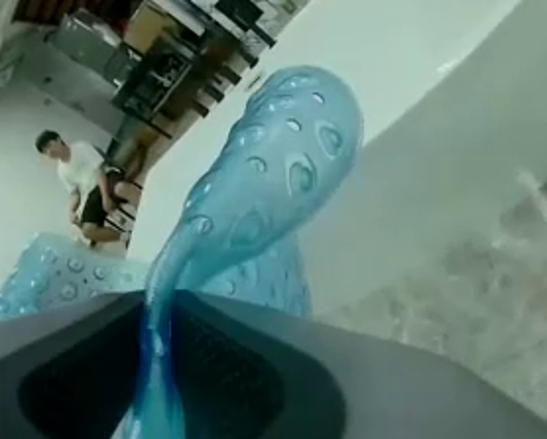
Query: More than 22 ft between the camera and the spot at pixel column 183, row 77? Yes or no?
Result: No
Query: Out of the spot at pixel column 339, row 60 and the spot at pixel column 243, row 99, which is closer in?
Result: The spot at pixel column 339, row 60
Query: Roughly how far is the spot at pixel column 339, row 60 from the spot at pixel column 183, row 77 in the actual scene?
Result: About 9 ft
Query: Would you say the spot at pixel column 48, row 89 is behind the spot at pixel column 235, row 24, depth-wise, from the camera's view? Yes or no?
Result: Yes
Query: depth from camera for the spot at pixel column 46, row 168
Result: About 11 ft
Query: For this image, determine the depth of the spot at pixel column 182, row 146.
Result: About 4 ft
